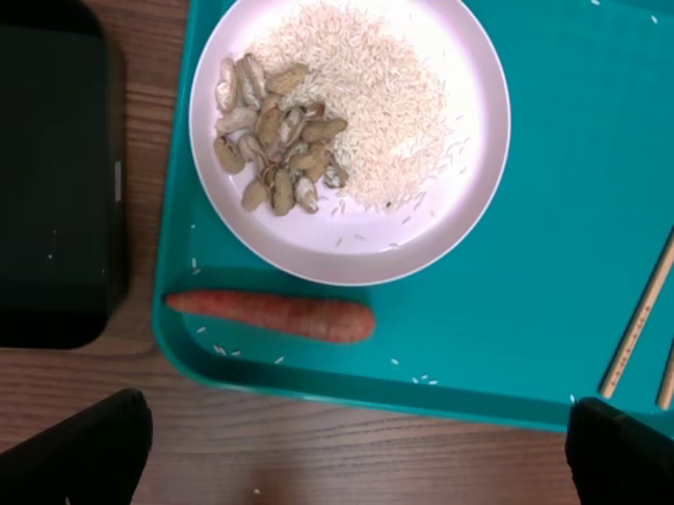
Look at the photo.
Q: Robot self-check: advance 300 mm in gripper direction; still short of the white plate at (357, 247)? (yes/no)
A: no
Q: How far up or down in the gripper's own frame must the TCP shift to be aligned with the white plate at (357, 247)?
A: The gripper should go 5.4 cm down.
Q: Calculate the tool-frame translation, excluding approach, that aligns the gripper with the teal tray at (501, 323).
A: It's 9.8 cm to the right and 11.1 cm down in the gripper's frame.
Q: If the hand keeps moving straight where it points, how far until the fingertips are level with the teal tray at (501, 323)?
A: Approximately 19.4 cm.
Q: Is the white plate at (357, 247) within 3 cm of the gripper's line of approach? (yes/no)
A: no
